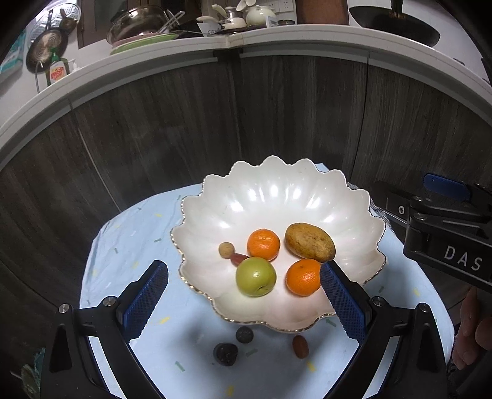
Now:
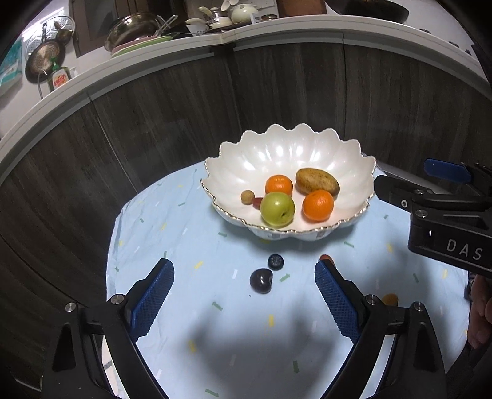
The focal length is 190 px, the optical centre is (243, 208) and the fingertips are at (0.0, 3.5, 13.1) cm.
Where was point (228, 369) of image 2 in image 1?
out of view
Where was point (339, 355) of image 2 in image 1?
out of view
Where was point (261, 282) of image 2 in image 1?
[224, 358]
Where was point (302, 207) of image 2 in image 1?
[286, 277]
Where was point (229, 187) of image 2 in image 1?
[208, 232]
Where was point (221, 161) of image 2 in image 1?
[203, 200]
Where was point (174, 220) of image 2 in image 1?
[147, 259]
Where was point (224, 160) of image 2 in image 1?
[206, 198]
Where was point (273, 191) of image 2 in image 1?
[254, 256]
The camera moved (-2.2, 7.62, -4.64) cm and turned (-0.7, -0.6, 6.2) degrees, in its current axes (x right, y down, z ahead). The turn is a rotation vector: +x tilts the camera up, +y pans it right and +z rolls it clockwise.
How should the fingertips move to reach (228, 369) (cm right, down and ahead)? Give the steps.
Same point in image 1: out of view, so can't triangulate
Depth ≈ 14.8 cm
Right of the camera ≈ -1.7 cm
Down from the camera ≈ 17.4 cm
From the fingertips = (right, down, depth) - fingertips = (-1.7, 17.4, 14.8) - (0.0, 3.5, 13.1) = (-1.7, 13.9, 1.7) cm
Is that point where the fingertips would close? no
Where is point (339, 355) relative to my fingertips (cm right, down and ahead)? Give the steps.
Same point in image 1: out of view, so can't triangulate
Depth ≈ 13.5 cm
Right of the camera ≈ 10.1 cm
Down from the camera ≈ 15.6 cm
From the fingertips = (right, down, depth) - fingertips = (10.1, 15.6, 13.5) - (0.0, 3.5, 13.1) = (10.1, 12.1, 0.4) cm
Is that point where the fingertips would close? no
